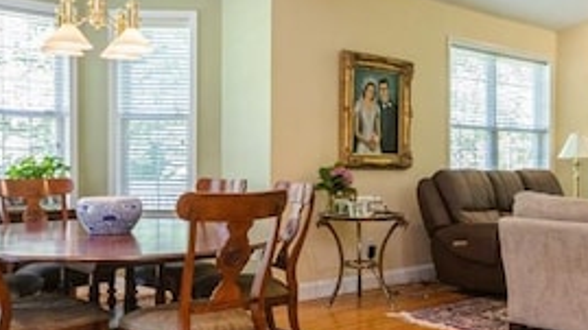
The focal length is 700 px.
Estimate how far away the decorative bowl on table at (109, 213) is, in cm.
331.6
